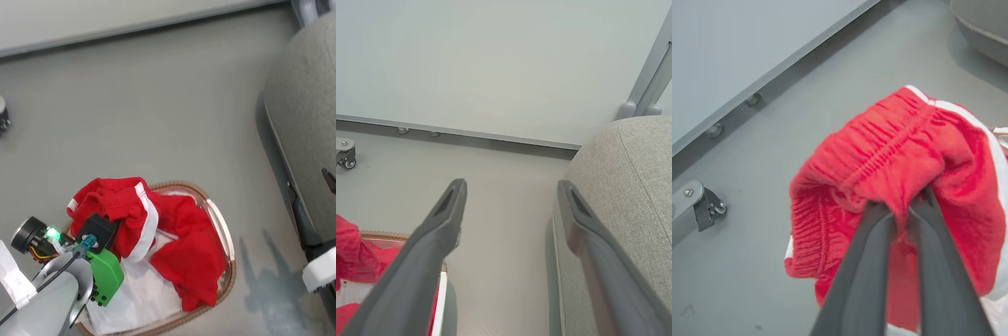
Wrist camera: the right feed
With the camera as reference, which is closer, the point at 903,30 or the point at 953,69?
the point at 953,69

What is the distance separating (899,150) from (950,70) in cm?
51.5

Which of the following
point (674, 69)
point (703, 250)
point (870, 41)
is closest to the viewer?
point (674, 69)

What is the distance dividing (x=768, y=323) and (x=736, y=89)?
44.1cm

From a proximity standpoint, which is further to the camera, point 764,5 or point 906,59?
point 906,59

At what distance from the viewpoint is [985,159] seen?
3.63 inches

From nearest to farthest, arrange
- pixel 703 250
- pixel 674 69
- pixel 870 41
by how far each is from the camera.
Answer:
pixel 674 69
pixel 703 250
pixel 870 41

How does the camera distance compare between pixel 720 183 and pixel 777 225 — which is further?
pixel 720 183

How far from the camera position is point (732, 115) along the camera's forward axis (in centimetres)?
65.9

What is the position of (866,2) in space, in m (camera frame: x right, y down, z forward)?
(0.061, -0.403, 0.572)

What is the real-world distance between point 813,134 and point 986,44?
392 mm

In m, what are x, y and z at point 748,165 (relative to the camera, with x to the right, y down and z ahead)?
(-0.191, -0.006, 0.576)

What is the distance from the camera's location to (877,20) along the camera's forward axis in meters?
0.643

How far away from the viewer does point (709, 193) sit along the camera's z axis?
0.510 m

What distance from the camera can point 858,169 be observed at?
0.094 meters

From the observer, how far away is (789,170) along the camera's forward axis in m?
0.535

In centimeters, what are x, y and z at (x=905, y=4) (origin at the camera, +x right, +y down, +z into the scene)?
(17.7, -46.2, 63.9)

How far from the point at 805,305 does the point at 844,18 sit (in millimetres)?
596

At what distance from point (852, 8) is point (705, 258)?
0.610 meters

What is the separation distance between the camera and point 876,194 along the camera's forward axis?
0.086 meters

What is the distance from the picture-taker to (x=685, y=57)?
0.458 meters

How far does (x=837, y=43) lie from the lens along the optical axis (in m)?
0.653

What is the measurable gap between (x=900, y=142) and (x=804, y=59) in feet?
2.116
